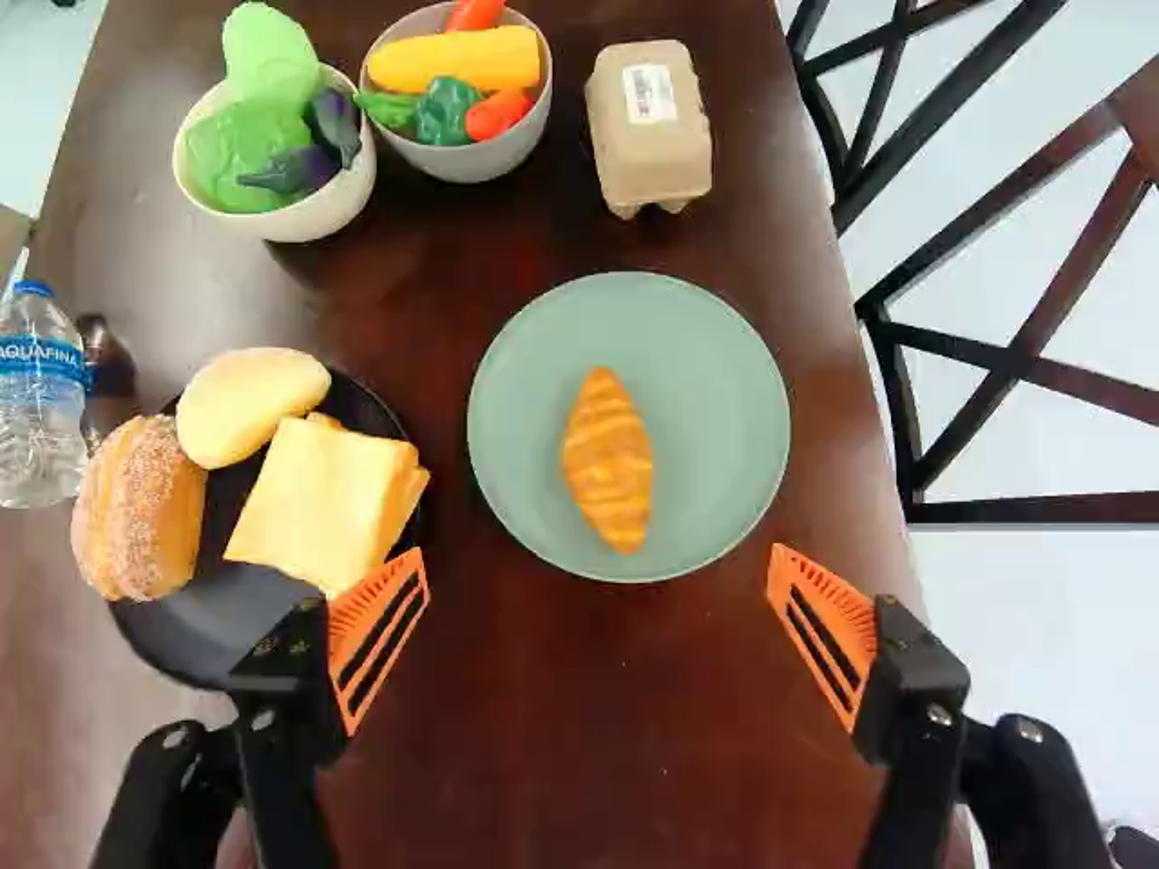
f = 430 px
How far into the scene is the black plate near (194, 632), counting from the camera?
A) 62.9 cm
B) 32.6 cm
B)

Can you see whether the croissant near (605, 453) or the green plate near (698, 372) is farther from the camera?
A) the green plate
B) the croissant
A)

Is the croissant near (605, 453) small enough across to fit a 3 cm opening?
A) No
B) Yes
A)

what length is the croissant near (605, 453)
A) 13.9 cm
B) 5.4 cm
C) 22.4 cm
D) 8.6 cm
A)

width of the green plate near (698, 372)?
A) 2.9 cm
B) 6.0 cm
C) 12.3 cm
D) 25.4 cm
D)

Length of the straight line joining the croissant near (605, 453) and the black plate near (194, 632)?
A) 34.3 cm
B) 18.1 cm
A)

